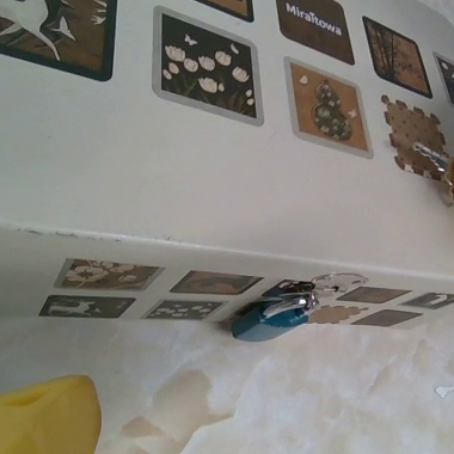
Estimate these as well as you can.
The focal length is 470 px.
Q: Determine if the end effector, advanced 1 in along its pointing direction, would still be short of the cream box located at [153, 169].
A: Yes
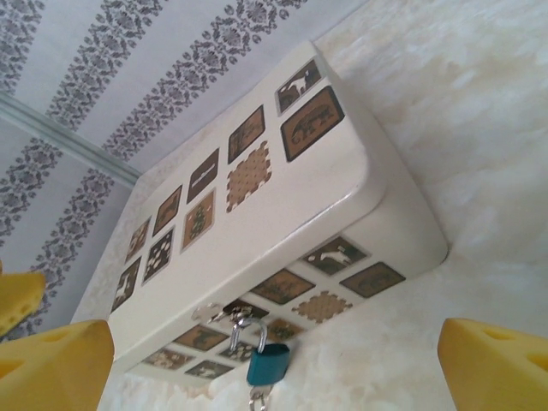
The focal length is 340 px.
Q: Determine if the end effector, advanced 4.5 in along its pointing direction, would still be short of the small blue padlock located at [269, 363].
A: No
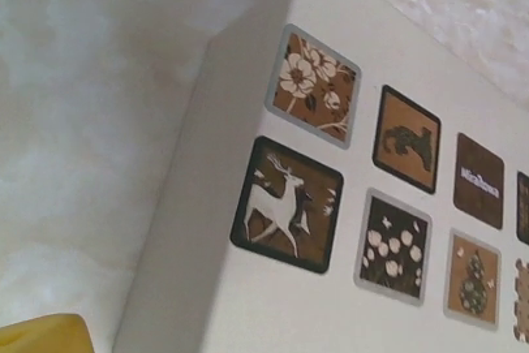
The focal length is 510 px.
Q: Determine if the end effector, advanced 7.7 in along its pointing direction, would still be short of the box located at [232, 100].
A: No
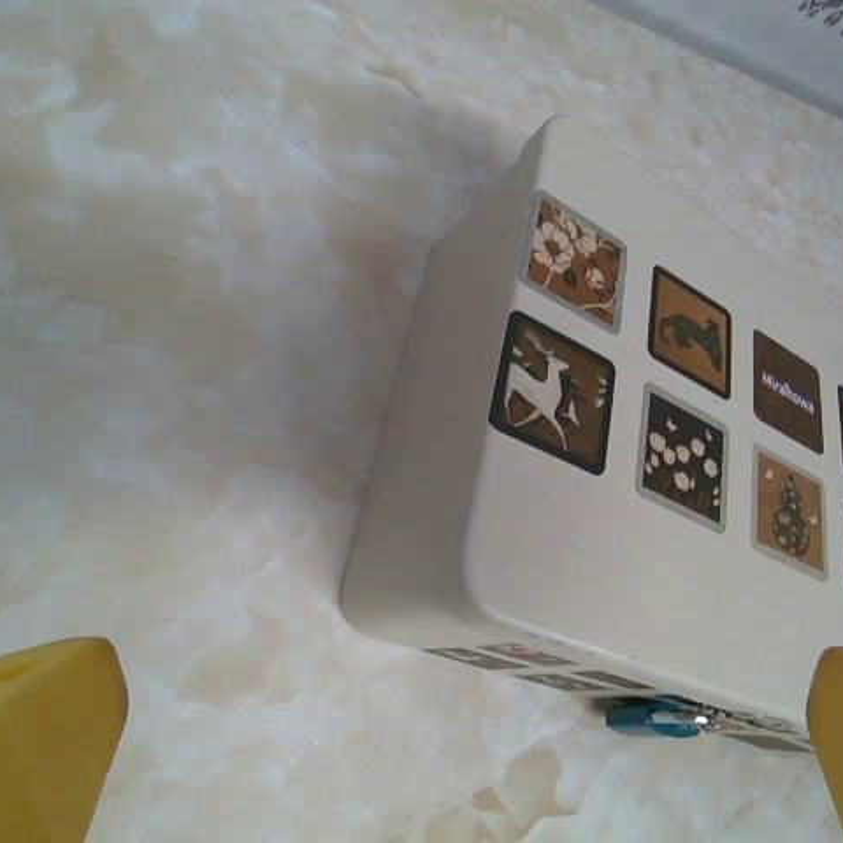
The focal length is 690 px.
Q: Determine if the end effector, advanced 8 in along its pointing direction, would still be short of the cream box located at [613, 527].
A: No
